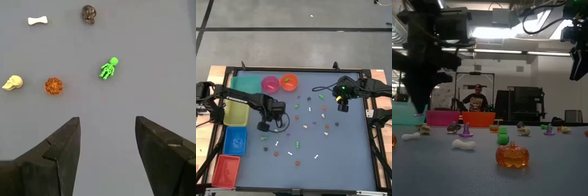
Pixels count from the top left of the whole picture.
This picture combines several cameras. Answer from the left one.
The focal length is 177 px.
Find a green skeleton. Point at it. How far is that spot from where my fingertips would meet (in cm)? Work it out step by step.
Where the fingertips would meet: at (107, 127), depth ≈ 10.9 cm
Green skeleton: at (107, 67), depth ≈ 24.8 cm
Forward = object depth − fingertip depth = 24.8 − 10.9 = 13.9 cm
Right of the fingertips ≈ 1.3 cm
Down from the fingertips ≈ -5.9 cm
Distance = √(forward² + right² + down²) = √(13.9² + 1.3² + (-5.9)²) = 15.2 cm
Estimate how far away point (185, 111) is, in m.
0.28
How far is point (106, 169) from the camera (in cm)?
24.8
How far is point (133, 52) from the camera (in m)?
0.27
